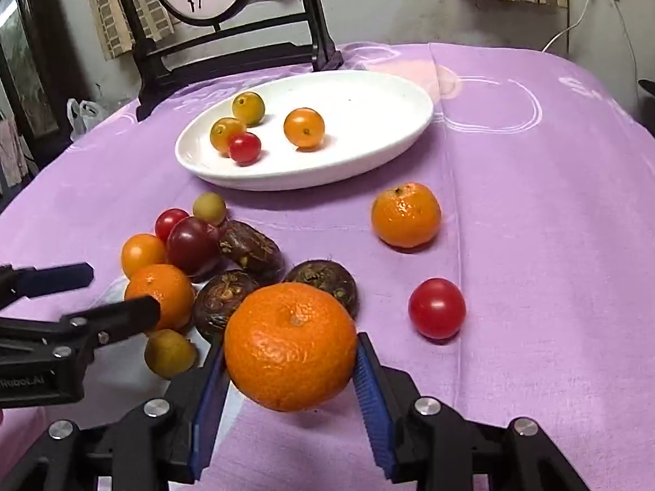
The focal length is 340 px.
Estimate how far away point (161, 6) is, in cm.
90.1
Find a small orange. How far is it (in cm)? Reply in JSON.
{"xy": [290, 338], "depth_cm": 9.9}
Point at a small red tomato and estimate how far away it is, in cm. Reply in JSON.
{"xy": [437, 308], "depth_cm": 14.5}
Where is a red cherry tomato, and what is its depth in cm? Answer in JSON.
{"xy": [161, 228], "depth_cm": 23.8}
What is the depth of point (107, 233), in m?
0.289
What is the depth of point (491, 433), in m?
0.070
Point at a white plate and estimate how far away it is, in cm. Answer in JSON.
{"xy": [373, 113], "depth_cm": 33.4}
